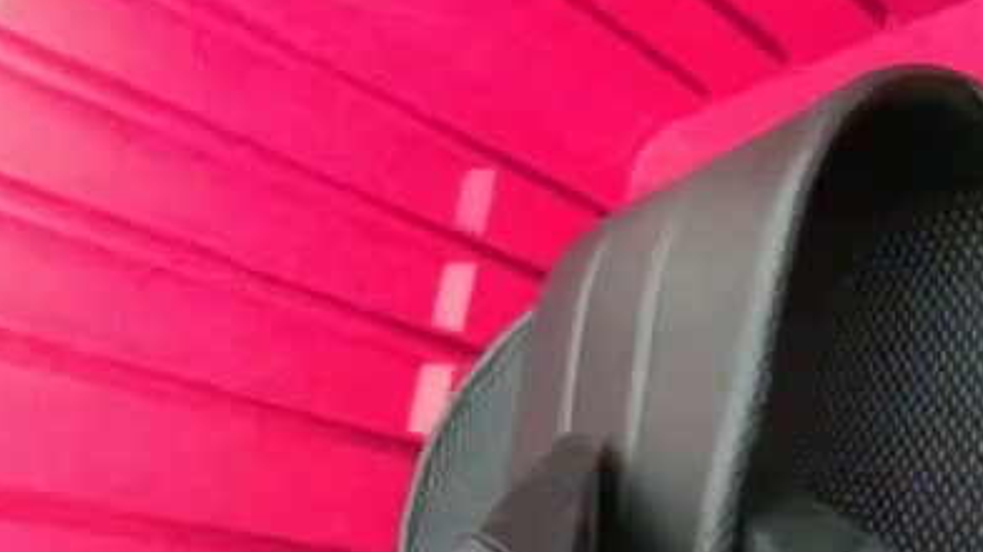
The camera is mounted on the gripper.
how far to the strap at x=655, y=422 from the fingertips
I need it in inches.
0.7 in

